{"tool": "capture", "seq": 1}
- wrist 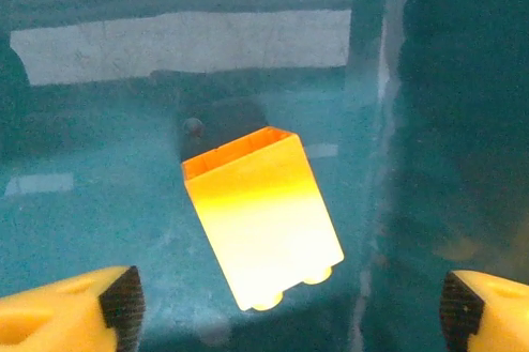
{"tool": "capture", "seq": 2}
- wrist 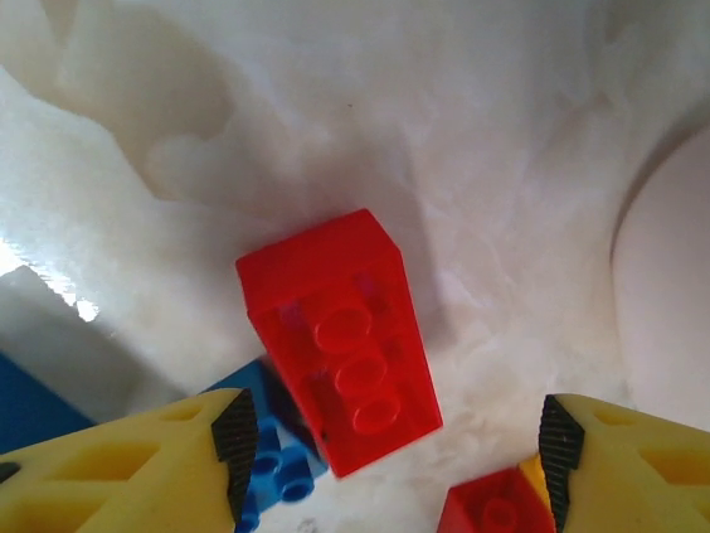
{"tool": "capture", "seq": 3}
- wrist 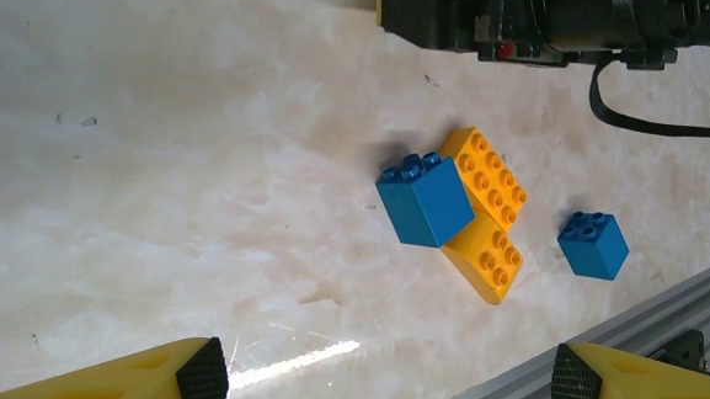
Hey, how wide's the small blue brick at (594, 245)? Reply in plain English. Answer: Just about 5.2 cm.
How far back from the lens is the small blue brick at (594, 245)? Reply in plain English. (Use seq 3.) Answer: Maybe 34.3 cm.
